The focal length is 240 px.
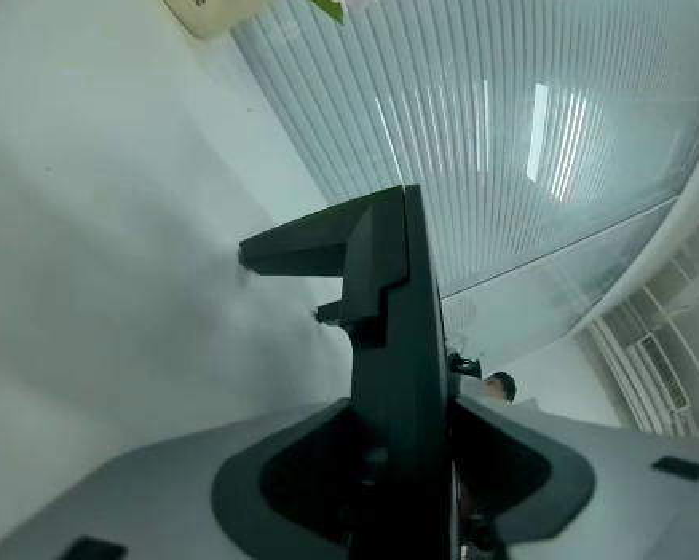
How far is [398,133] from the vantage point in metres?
0.37

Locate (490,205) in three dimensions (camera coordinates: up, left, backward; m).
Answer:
(0.189, -0.341, -0.509)

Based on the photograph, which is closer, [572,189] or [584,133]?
[584,133]

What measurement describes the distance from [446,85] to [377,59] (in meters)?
0.12

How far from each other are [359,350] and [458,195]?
0.50m

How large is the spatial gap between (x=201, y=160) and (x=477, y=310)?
1040mm

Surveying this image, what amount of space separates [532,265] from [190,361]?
96.8 cm

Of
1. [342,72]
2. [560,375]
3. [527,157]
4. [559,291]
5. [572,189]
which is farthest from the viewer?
[560,375]

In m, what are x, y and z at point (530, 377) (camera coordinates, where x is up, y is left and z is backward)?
(-1.083, -1.904, -2.017)

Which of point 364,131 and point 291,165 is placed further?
point 364,131

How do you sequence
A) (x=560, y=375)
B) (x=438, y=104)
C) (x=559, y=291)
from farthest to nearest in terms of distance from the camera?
1. (x=560, y=375)
2. (x=559, y=291)
3. (x=438, y=104)

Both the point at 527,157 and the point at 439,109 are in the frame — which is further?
the point at 527,157

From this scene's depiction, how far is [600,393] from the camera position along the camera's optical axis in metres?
1.59

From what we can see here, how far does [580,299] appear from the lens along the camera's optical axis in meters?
1.17

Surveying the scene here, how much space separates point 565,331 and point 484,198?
242.3cm

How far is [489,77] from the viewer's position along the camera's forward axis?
0.29 m

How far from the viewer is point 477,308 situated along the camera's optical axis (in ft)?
3.00

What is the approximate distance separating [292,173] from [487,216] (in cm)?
48.2

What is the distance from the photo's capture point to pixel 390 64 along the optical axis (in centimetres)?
28.2

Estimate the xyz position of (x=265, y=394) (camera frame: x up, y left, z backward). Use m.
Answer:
(-0.064, 0.049, -0.130)

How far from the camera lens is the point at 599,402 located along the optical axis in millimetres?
1561

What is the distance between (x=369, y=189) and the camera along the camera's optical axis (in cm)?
45.5

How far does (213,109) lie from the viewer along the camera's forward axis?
6.40 inches
